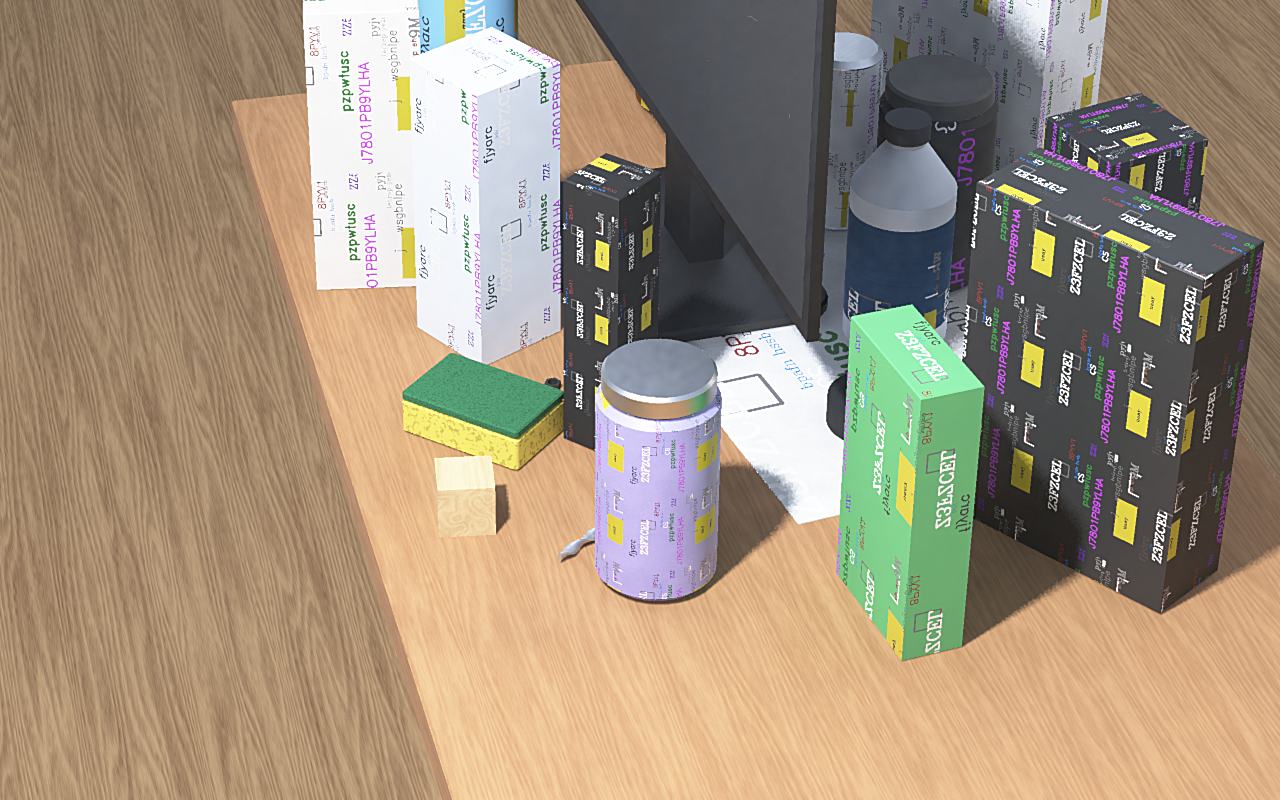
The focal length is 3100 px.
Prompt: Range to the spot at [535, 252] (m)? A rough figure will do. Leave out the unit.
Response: 2.0

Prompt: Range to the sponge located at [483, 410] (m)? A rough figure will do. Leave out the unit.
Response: 1.9

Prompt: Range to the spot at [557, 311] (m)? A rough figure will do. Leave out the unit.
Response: 2.1

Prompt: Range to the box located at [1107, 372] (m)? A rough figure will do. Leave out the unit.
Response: 1.8

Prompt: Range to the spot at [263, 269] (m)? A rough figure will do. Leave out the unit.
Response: 3.4

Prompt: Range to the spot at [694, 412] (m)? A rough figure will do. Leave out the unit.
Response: 1.8

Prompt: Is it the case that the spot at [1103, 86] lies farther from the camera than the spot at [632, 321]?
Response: Yep

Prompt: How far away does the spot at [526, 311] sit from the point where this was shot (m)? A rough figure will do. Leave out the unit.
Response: 2.0

